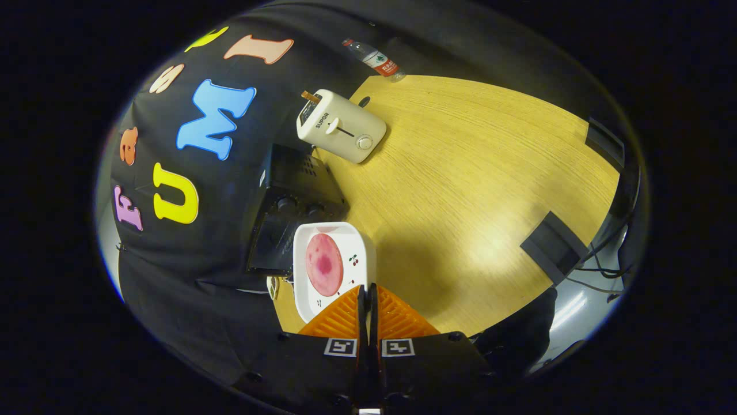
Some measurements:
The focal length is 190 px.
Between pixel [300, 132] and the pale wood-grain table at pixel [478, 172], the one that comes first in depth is the pale wood-grain table at pixel [478, 172].
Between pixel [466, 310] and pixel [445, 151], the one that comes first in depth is pixel [466, 310].
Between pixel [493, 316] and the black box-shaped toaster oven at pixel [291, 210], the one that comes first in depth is pixel [493, 316].
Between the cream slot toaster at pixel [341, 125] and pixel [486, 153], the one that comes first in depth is pixel [486, 153].
